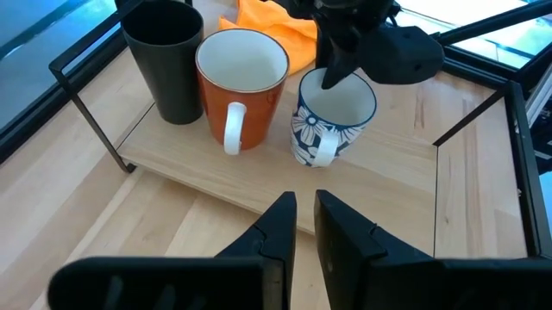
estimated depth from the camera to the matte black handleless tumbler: 26.8 centimeters.
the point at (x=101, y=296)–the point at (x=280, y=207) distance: 5.9 centimeters.
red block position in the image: No red block in this image.
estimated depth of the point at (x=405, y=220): 35.1 centimeters.
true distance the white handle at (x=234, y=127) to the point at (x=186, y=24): 14.0 centimeters.
